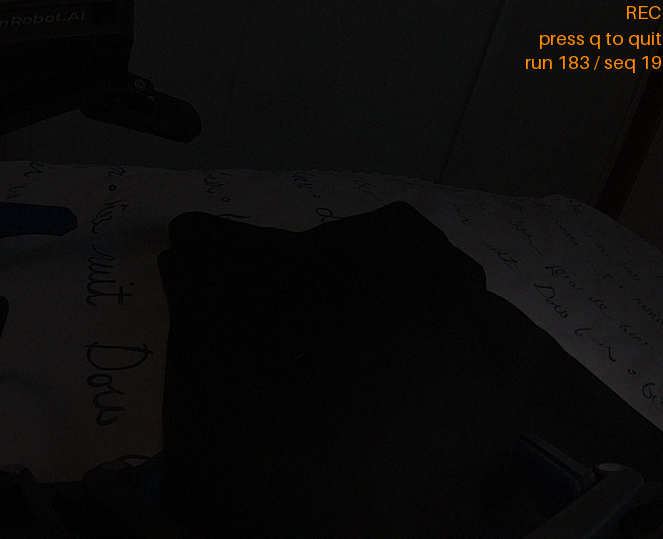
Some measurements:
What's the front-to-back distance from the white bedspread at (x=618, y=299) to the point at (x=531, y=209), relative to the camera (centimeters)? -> 13.7
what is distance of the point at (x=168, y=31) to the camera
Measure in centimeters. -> 50.9
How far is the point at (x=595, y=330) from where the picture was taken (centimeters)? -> 27.0
